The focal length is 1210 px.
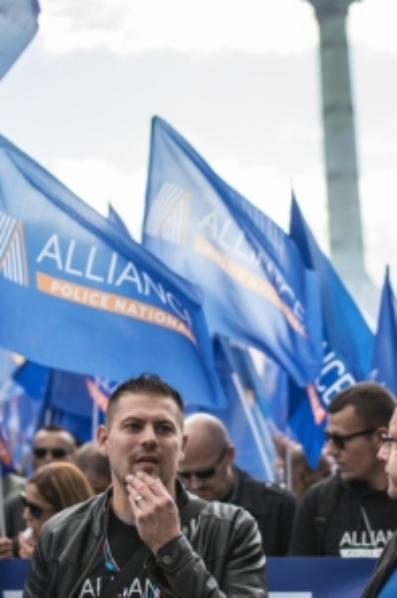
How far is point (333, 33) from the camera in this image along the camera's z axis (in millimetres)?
58142

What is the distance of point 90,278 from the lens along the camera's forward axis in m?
7.20

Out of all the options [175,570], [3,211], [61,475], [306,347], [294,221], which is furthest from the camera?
[294,221]

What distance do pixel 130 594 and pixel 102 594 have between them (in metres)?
0.08

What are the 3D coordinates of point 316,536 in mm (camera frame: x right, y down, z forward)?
(571, 1143, 5796)

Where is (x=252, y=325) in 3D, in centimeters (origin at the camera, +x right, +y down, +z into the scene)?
(40, 20, 897)

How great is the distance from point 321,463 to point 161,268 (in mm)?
3792

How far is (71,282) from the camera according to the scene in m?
7.11

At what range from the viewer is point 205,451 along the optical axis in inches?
253

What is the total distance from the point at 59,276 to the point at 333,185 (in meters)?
51.0

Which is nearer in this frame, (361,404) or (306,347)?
(361,404)

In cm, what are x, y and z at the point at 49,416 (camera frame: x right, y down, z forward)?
(-142, 112, 1161)

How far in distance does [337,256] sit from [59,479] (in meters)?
53.3

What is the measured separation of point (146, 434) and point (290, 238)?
676 centimetres

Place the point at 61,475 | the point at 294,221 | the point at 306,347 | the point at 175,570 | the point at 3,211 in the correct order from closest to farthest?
the point at 175,570 → the point at 61,475 → the point at 3,211 → the point at 306,347 → the point at 294,221

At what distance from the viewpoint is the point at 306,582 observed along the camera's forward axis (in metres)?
5.01

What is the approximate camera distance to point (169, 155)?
8988mm

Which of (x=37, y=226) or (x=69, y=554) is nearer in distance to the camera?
(x=69, y=554)

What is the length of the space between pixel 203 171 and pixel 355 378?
2.78m

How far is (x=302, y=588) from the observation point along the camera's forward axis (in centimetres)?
501

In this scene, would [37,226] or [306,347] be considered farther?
[306,347]

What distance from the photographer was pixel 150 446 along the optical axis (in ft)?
11.5

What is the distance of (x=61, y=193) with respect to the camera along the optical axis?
7.28 metres
